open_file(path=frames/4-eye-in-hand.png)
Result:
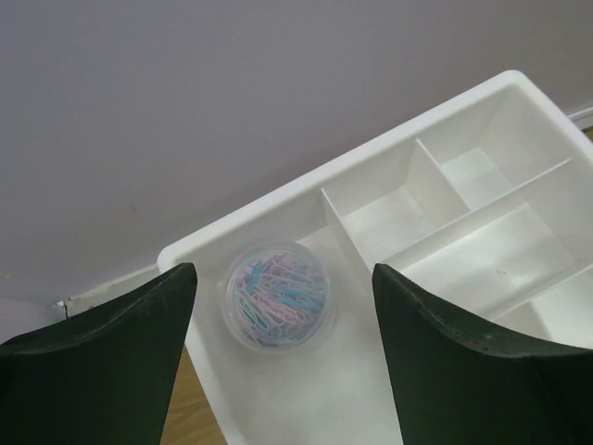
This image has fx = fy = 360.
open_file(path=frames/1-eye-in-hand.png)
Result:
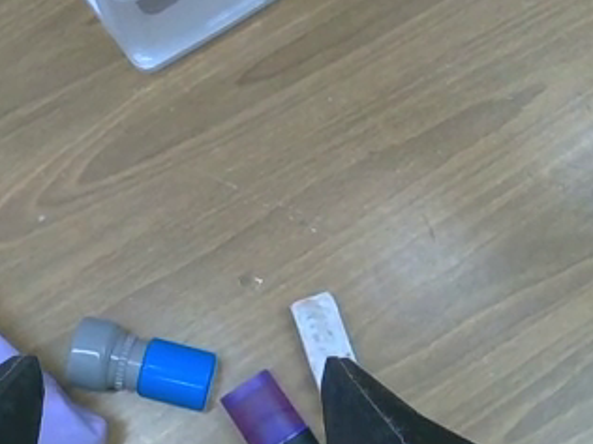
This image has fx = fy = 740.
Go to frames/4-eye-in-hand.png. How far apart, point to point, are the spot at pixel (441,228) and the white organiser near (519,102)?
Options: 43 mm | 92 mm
92 mm

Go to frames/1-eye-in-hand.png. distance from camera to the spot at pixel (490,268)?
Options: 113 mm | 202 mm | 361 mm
361 mm

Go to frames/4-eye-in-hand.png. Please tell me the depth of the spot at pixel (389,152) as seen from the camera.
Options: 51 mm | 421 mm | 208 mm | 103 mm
208 mm

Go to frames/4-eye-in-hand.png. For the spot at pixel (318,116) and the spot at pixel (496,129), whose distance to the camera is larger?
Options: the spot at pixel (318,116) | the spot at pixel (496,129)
the spot at pixel (318,116)

